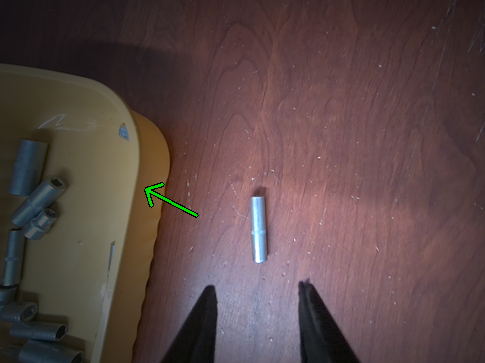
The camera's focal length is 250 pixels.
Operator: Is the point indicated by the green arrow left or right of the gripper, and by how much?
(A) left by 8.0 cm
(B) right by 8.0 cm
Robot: A
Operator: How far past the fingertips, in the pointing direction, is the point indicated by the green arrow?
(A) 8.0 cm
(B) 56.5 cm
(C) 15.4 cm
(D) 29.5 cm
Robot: A
